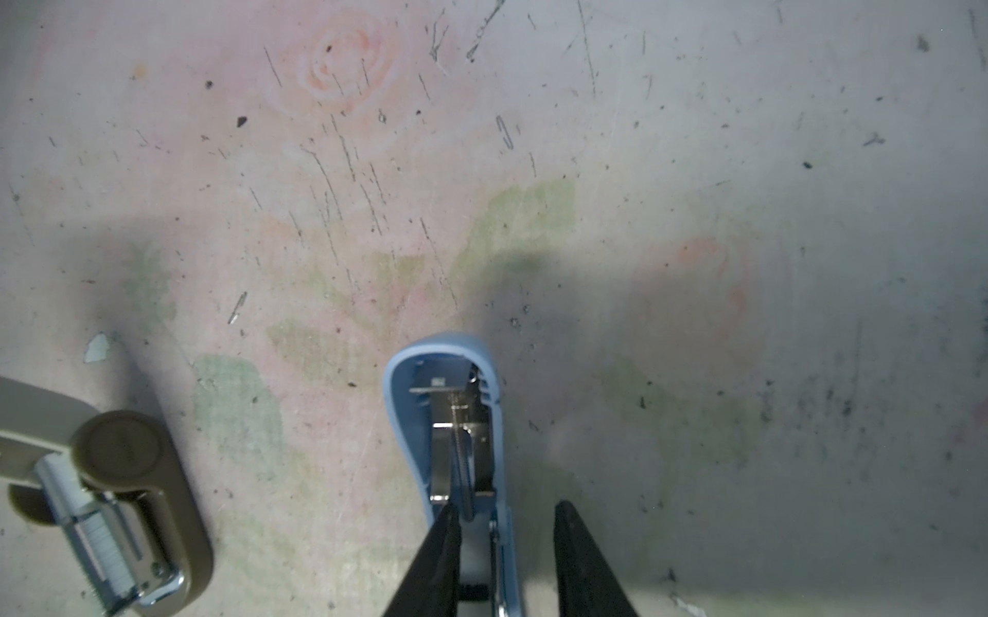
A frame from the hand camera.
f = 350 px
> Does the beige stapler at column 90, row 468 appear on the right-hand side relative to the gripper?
no
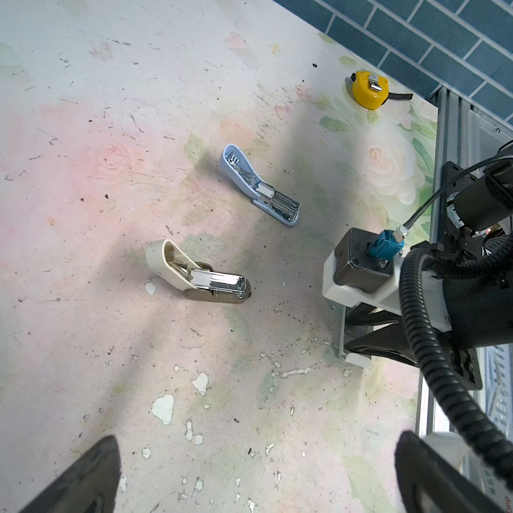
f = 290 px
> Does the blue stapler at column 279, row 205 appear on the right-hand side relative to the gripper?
yes
